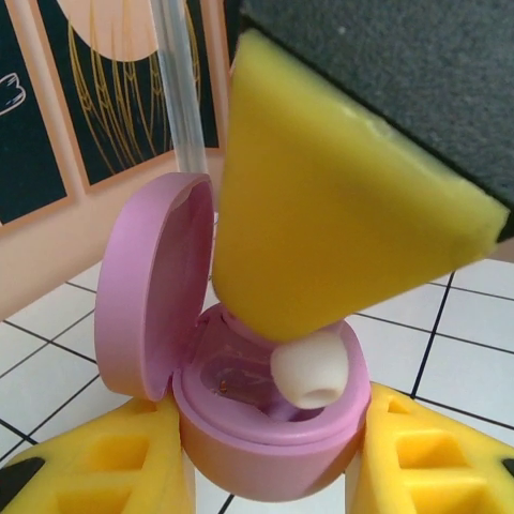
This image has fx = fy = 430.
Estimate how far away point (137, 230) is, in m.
0.065
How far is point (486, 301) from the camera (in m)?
0.507
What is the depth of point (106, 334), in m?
0.066
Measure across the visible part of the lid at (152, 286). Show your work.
Actual size ~ 4.1 cm
Edges: (134, 395), (171, 174)
Size in the image = sqrt((171 - 134)**2 + (395 - 174)**2) = 224 px
